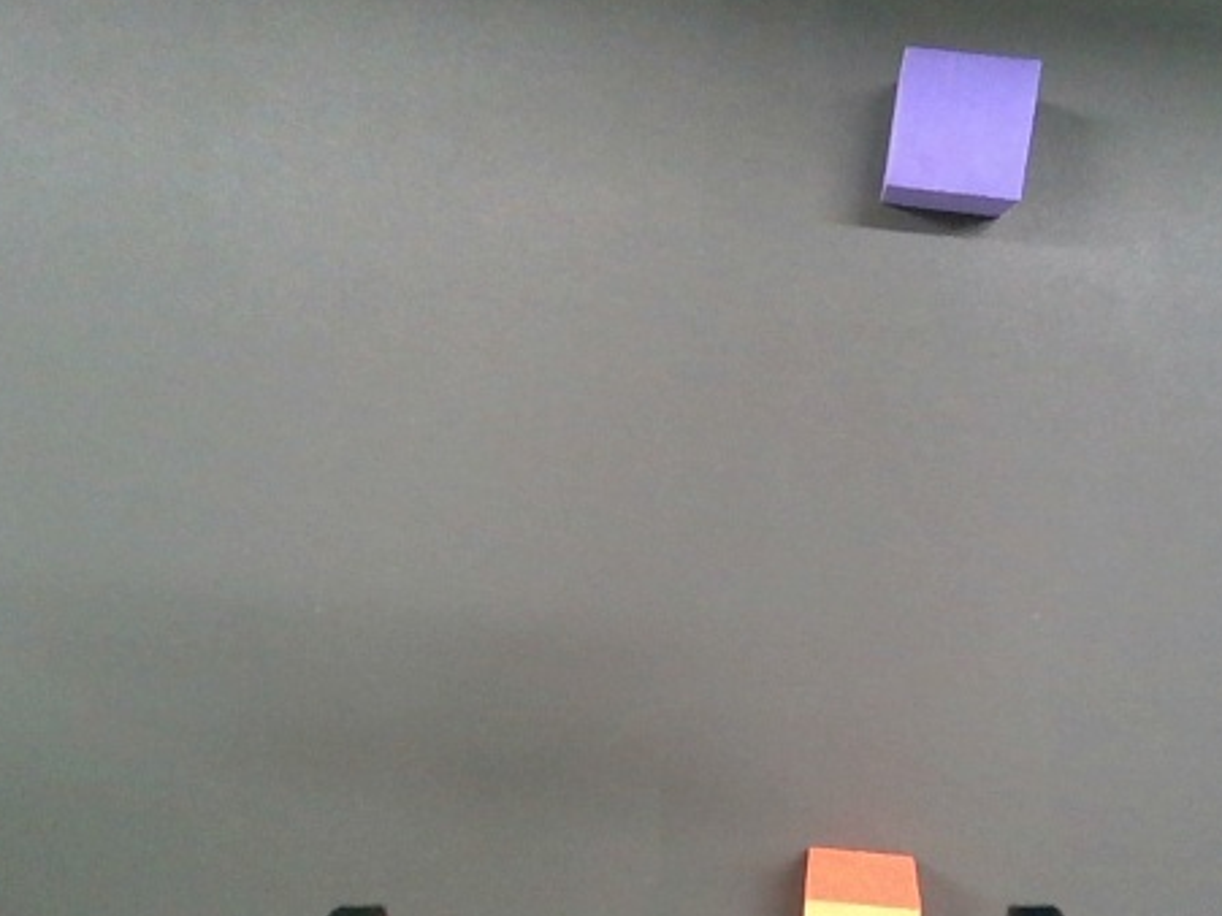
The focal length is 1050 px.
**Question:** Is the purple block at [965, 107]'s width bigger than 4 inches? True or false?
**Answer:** false

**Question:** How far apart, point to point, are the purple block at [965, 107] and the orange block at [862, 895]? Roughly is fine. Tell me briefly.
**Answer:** Looks like 15 inches.

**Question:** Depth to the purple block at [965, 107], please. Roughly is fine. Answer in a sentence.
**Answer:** It's about 18 inches away.

